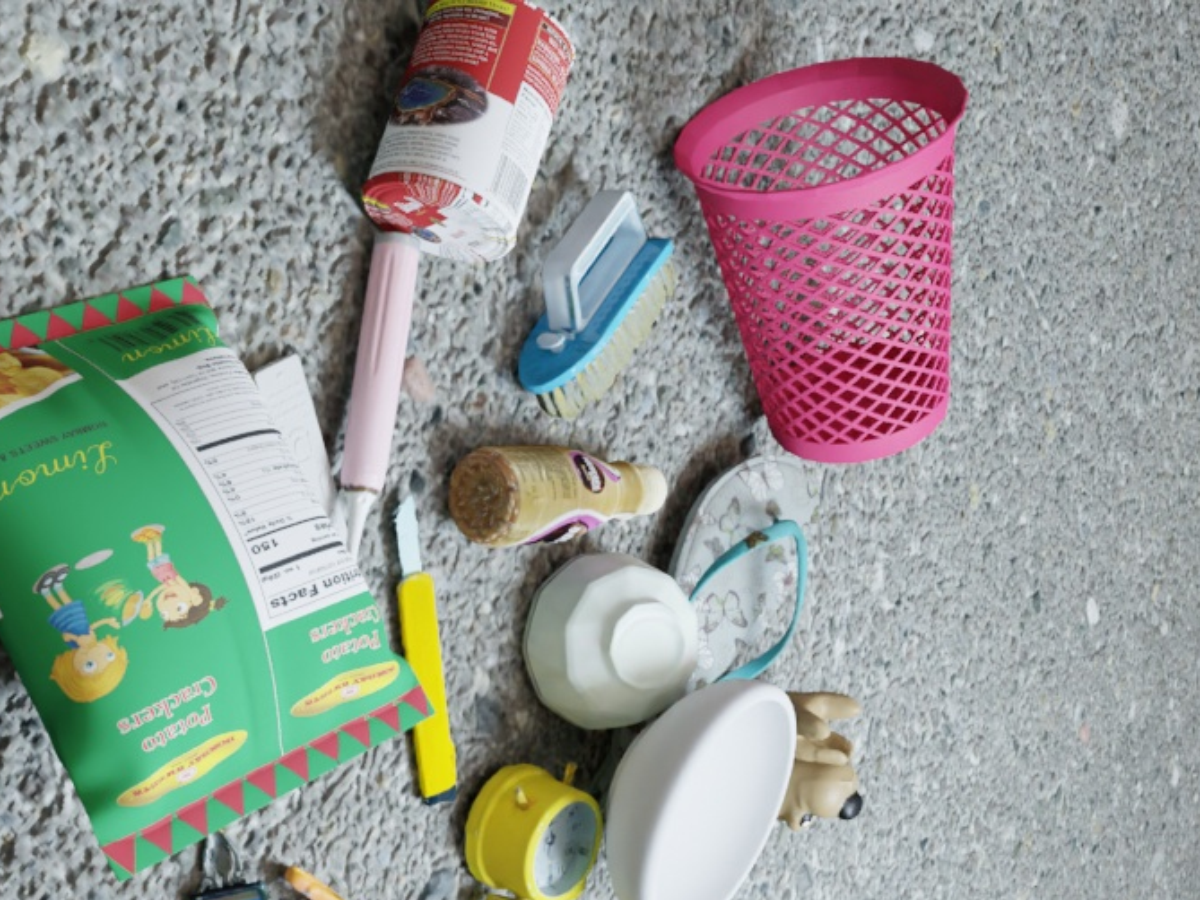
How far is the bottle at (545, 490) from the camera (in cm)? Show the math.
Edges: (449, 495), (667, 495)
True size across the view ≈ 13.5 cm
Size in the image = 667 - 449 = 218 px
Focal length ≈ 1650 px
Depth = focal length · true size / size in the image = 1650 · 13.5 / 218 = 102.2 cm
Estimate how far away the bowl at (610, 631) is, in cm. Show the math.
Edges: (522, 641), (698, 641)
True size across the view ≈ 11.2 cm
Size in the image = 698 - 522 = 176 px
Depth = focal length · true size / size in the image = 1650 · 11.2 / 176 = 105.0 cm
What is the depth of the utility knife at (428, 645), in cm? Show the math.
Edges: (402, 490), (439, 802)
True size across the view ≈ 18.6 cm
Size in the image = √((439 - 402)² + (802 - 490)²) = 314 px
Depth = focal length · true size / size in the image = 1650 · 18.6 / 314 = 97.7 cm
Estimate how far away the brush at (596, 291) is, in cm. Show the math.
Edges: (640, 216), (521, 385)
True size across the view ≈ 12.7 cm
Size in the image = √((640 - 521)² + (385 - 216)²) = 207 px
Depth = focal length · true size / size in the image = 1650 · 12.7 / 207 = 101.2 cm
